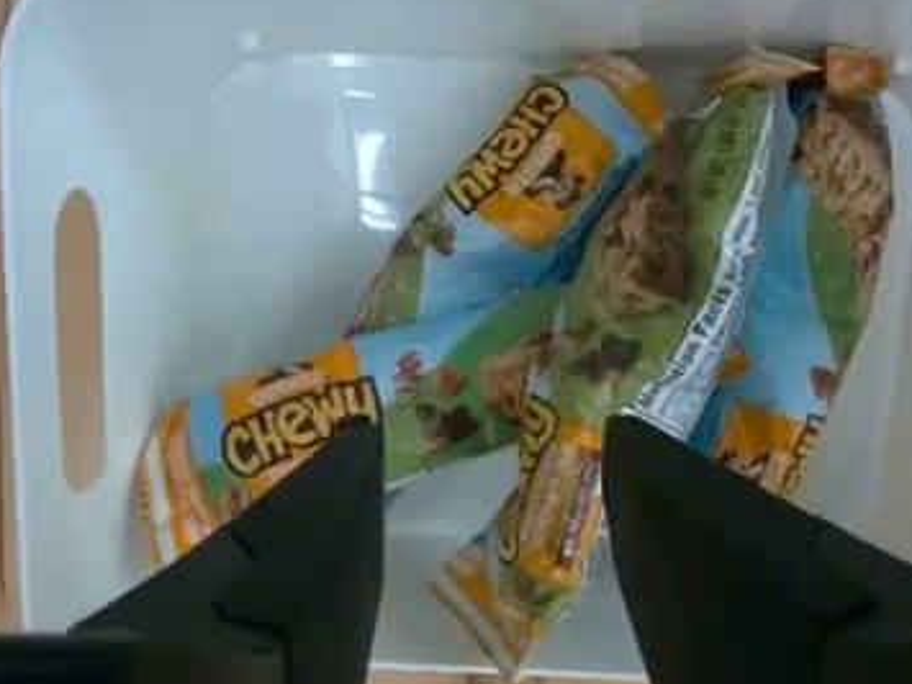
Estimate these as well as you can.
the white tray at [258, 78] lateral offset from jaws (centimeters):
left by 5.2
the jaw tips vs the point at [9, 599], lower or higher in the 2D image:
higher
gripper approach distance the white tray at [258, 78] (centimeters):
11.3
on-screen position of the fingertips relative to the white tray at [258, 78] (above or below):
below
